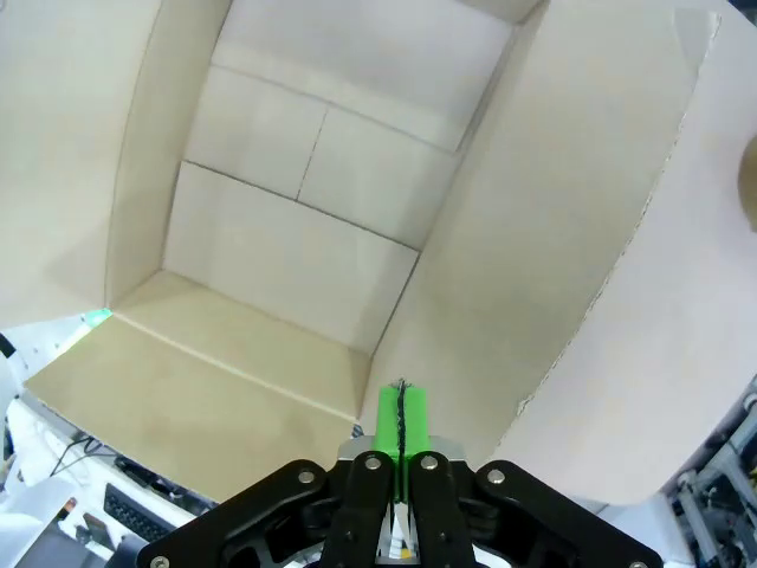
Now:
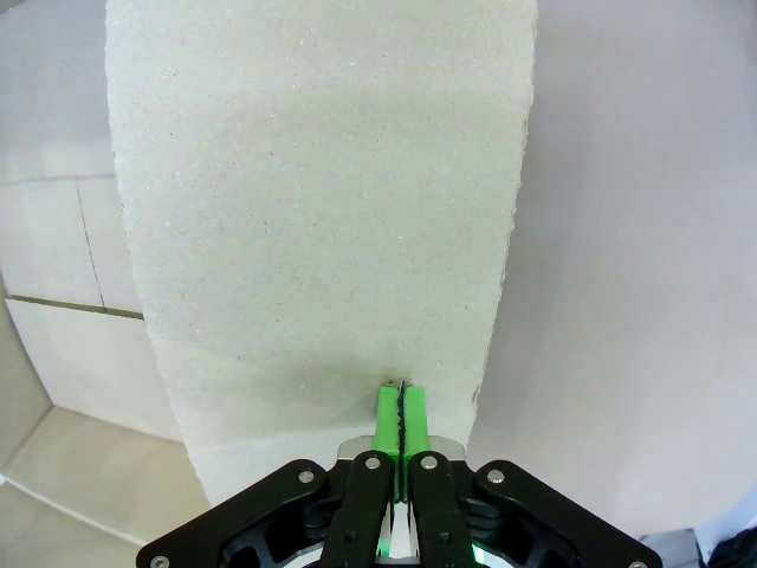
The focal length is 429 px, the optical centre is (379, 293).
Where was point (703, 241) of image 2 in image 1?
[670, 281]
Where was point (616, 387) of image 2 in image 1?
[602, 356]
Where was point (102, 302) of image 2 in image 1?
[296, 196]
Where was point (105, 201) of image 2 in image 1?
[349, 130]
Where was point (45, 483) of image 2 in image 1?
[162, 324]
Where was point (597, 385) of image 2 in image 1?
[592, 350]
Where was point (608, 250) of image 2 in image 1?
[621, 268]
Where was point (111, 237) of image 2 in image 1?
[339, 154]
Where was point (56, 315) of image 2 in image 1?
[239, 191]
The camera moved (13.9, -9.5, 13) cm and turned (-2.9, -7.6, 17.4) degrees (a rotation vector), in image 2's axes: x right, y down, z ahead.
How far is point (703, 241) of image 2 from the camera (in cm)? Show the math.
Match in image 1: (670, 281)
Lens distortion: too large to triangulate
Depth ≈ 19.0 cm
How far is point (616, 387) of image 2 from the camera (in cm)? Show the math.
Match in image 1: (602, 356)
Lens distortion: too large to triangulate
Depth ≈ 24.2 cm
